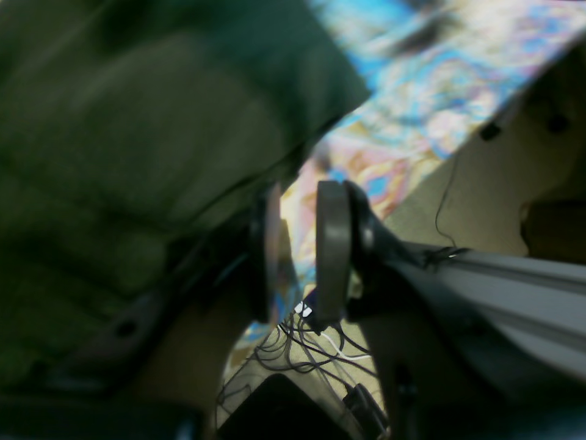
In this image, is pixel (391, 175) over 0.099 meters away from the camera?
Yes
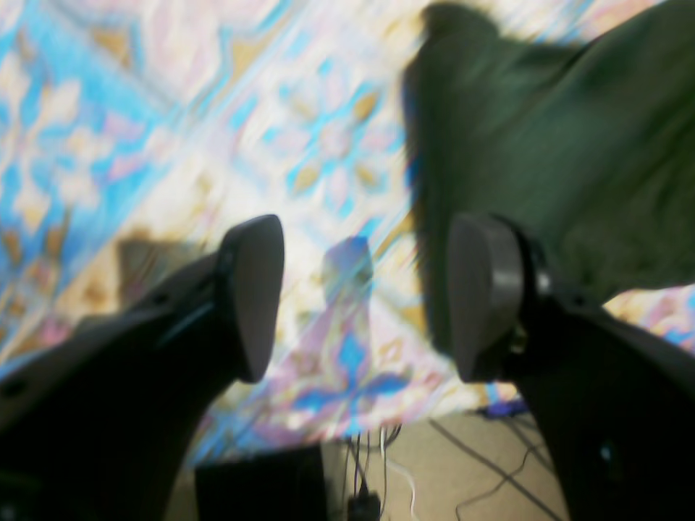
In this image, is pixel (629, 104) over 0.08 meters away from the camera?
Yes
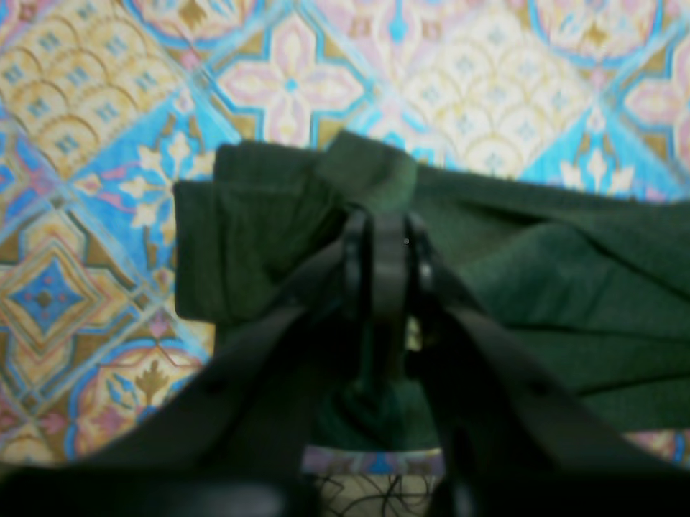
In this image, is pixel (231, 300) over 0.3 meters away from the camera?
No
